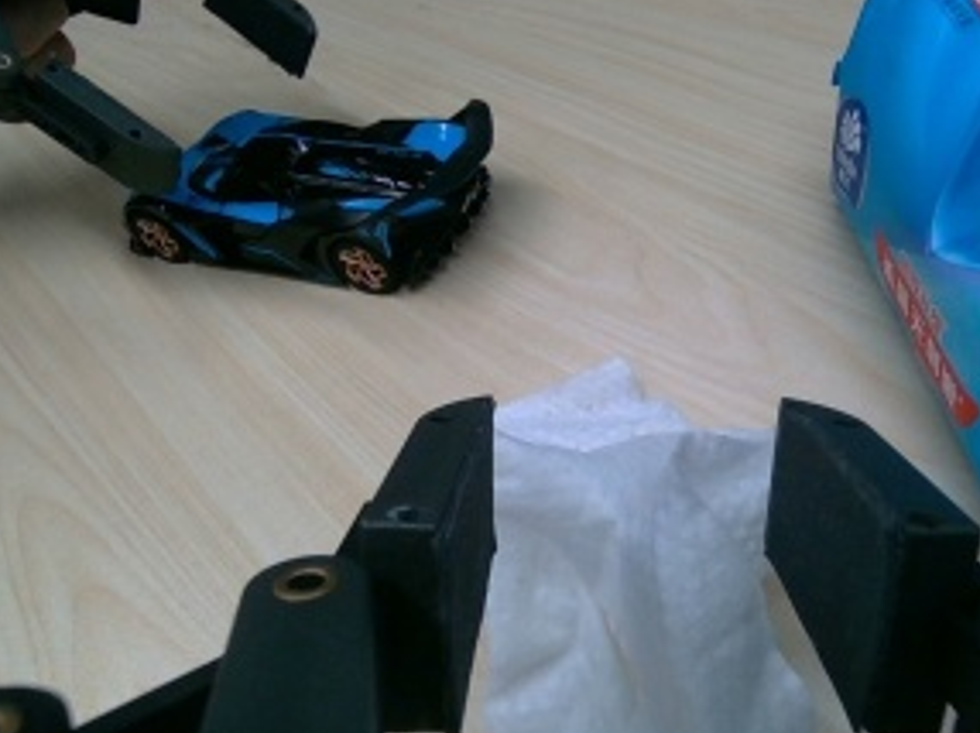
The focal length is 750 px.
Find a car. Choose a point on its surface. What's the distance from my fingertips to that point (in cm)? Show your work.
Where the fingertips would meet: at (619, 444), depth ~ 11.2 cm
Car: at (323, 203), depth ~ 23.9 cm
Forward = object depth - fingertip depth = 23.9 - 11.2 = 12.7 cm
Right of the fingertips ~ -8.5 cm
Down from the fingertips ~ -7.0 cm
Distance = sqrt(forward**2 + right**2 + down**2) = sqrt(12.7**2 + (-8.5)**2 + (-7.0)**2) = 16.8 cm
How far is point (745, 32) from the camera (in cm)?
33.1
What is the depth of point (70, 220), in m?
0.307
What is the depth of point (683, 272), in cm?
23.1
